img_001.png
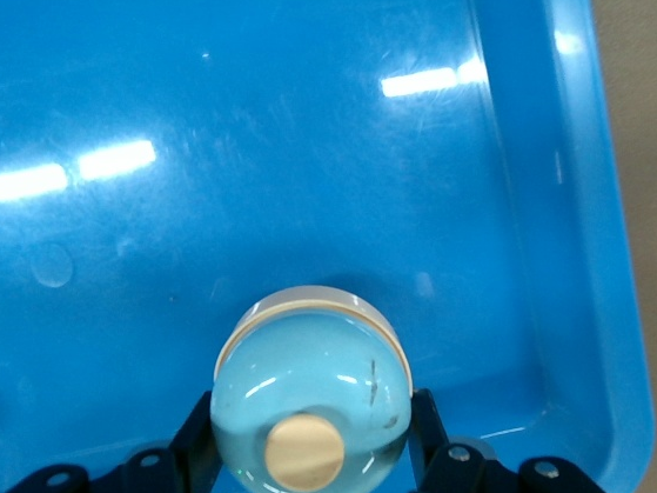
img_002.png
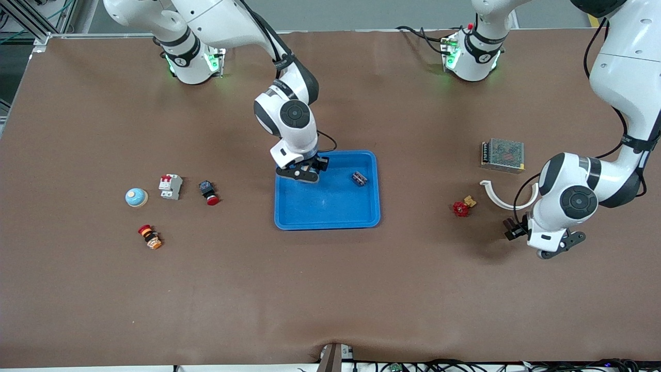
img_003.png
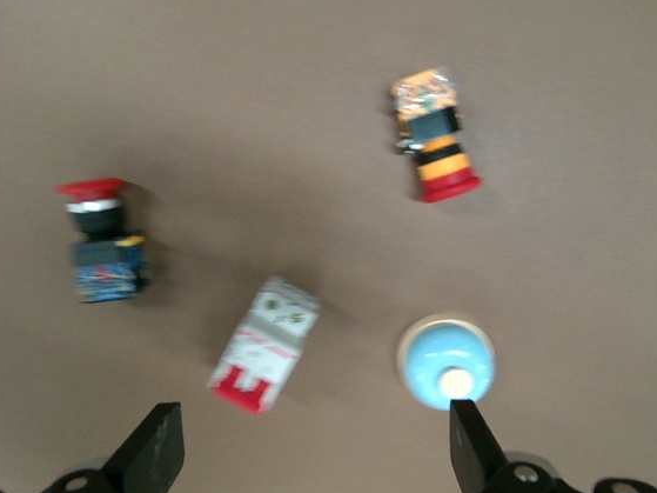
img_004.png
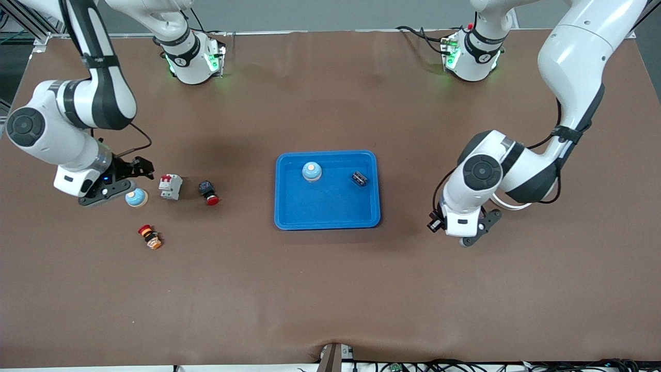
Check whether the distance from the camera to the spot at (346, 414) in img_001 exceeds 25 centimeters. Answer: No
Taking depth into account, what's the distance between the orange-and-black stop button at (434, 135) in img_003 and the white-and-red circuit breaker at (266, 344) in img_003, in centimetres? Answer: Roughly 16 centimeters
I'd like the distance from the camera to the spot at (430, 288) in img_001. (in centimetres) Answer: Roughly 17 centimeters
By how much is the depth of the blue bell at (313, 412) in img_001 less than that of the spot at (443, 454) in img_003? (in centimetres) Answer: 22 centimeters
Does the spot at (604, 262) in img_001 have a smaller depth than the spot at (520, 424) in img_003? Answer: Yes
